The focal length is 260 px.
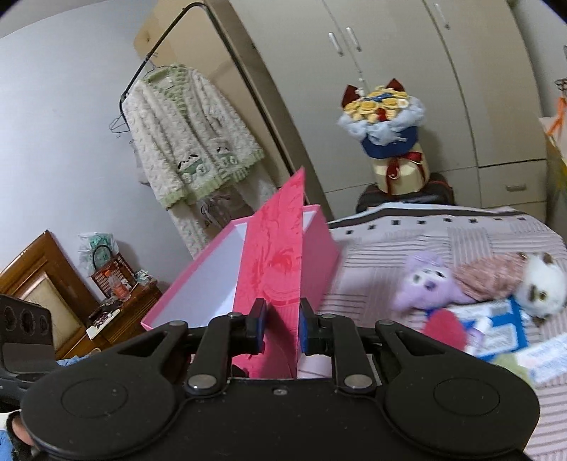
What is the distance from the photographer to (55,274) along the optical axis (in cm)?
106.5

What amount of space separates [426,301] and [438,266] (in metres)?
0.06

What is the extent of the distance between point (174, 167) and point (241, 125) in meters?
0.39

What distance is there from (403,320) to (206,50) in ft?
4.73

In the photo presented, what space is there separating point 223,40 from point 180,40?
663mm

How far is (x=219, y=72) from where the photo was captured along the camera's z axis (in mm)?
1111

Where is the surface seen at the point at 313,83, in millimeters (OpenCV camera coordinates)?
(133, -645, 901)

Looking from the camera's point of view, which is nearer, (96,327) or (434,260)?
(434,260)

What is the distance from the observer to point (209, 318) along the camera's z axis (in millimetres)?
471

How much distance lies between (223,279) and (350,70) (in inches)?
34.15

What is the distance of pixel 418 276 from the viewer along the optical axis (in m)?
0.30

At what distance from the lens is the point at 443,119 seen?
0.76 metres

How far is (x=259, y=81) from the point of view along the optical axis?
1.13m

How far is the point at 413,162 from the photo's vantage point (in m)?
0.74

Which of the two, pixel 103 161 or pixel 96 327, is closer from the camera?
pixel 96 327

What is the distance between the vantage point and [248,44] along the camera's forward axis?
106.0 centimetres

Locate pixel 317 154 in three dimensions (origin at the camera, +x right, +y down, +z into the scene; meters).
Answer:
(0.164, -0.396, 1.095)

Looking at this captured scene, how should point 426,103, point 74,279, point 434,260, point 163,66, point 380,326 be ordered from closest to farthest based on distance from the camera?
point 380,326
point 434,260
point 426,103
point 163,66
point 74,279

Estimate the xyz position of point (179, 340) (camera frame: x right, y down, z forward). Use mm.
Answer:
(-33, 31, 79)

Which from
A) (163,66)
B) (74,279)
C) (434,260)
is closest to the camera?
(434,260)

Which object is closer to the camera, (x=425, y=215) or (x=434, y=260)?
(x=434, y=260)

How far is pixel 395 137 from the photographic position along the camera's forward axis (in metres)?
0.67

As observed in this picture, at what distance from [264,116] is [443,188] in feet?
2.21
